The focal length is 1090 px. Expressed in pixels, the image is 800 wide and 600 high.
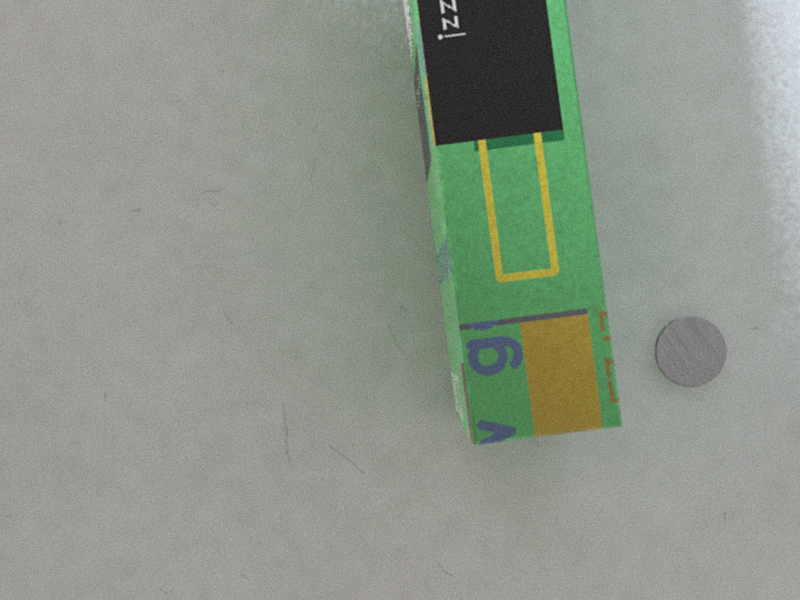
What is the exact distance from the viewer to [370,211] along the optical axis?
35.3 cm

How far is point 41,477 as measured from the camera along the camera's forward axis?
35.1cm

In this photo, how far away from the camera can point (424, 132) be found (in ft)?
1.06

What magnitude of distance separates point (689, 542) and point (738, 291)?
8.2 centimetres

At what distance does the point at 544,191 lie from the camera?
10.63 inches

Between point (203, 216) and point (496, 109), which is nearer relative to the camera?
point (496, 109)

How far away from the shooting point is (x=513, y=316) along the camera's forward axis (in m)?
0.27

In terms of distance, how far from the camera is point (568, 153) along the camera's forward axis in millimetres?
270

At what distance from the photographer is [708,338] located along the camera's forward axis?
1.149ft

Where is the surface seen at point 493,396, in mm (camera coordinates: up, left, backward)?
(-24, -23, -269)

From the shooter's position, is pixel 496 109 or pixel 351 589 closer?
pixel 496 109

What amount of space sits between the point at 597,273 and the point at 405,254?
0.315 ft

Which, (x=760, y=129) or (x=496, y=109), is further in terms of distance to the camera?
(x=760, y=129)

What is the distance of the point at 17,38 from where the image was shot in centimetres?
35.5

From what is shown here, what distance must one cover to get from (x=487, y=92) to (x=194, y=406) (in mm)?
147

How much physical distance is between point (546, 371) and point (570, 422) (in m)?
0.01

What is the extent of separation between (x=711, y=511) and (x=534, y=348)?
0.12 m

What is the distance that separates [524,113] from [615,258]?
0.317ft

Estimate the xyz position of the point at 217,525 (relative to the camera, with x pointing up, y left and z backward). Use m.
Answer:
(-0.072, 0.058, -0.351)

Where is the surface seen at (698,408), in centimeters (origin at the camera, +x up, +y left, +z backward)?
(-3.5, -9.6, -35.2)

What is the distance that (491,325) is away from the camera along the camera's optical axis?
0.27m
